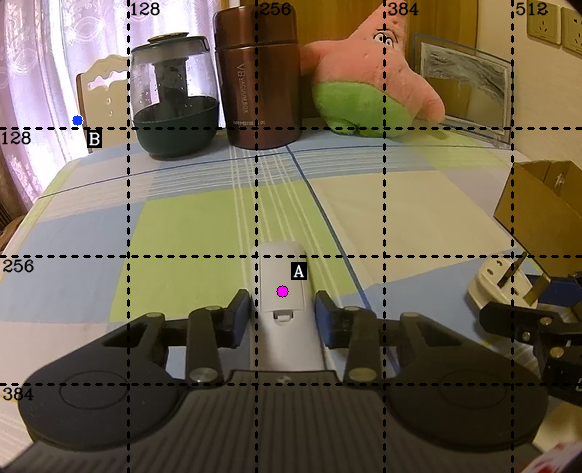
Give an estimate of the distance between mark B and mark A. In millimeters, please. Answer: 1389 millimeters
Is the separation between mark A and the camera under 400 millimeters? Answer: yes
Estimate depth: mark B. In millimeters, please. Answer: 946 millimeters
